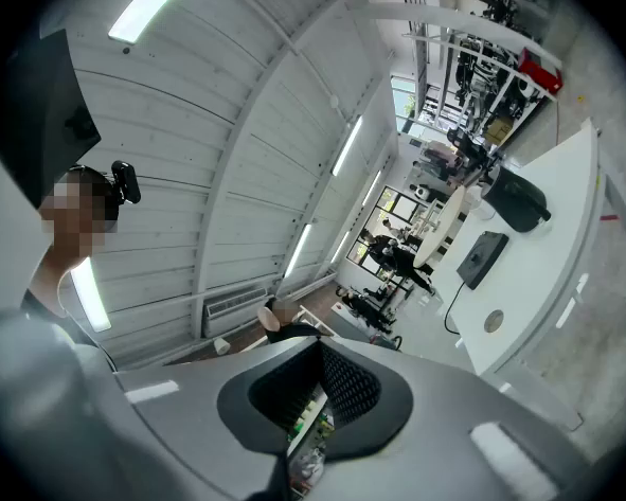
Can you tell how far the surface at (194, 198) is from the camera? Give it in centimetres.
Estimated at 142.9 centimetres.

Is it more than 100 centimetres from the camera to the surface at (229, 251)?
Yep.

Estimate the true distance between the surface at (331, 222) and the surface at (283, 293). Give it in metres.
Around 2.370 metres, point to point.

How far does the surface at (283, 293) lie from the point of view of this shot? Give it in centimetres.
Maybe 435.0 centimetres.

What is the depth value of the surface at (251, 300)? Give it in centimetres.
Depth: 270.3 centimetres.

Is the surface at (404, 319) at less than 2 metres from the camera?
Nope.

